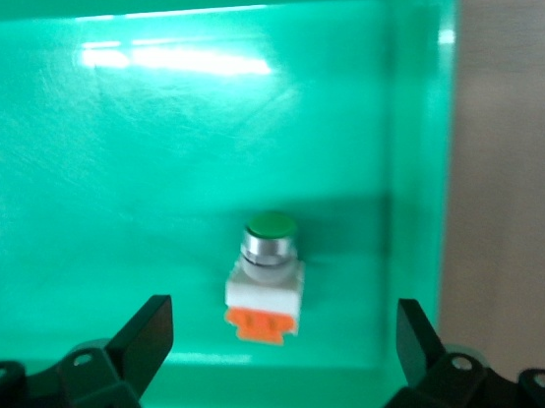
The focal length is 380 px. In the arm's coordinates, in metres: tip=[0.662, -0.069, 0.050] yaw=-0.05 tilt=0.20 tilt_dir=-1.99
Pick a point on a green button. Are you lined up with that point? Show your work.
Green button: at (272, 225)
Where the gripper would land: (291, 289)
Gap right in the image ≈ -0.010 m
Gap up in the image ≈ 0.030 m
Image right, in the arm's axes = (cos(yaw), sin(yaw)) = (cos(-0.05), sin(-0.05)) = (0.999, -0.050)
Image up, in the arm's axes = (-sin(yaw), cos(yaw)) = (0.050, 0.999)
Move = gap right · image right + gap up · image up = -0.010 · (0.999, -0.050) + 0.030 · (0.050, 0.999) = (-0.008, 0.030) m
Target = tip + move = (0.662, -0.069) + (-0.008, 0.030) = (0.654, -0.039) m
Distance to move = √((-0.008)² + 0.030²) = 0.031 m
Lined up (within 0.02 m)? 0.031 ≥ 0.02, so no
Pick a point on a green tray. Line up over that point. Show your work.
Green tray: at (186, 90)
Where the gripper would land: (291, 289)
Gap right in the image ≈ -0.053 m
Gap up in the image ≈ 0.094 m
Image right, in the arm's axes = (cos(yaw), sin(yaw)) = (cos(-0.05), sin(-0.05)) = (0.999, -0.050)
Image up, in the arm's axes = (-sin(yaw), cos(yaw)) = (0.050, 0.999)
Move = gap right · image right + gap up · image up = -0.053 · (0.999, -0.050) + 0.094 · (0.050, 0.999) = (-0.048, 0.097) m
Target = tip + move = (0.662, -0.069) + (-0.048, 0.097) = (0.614, 0.028) m
Distance to move = √((-0.048)² + 0.097²) = 0.108 m
Already lined up (within 0.02 m)? 0.108 ≥ 0.02, so no
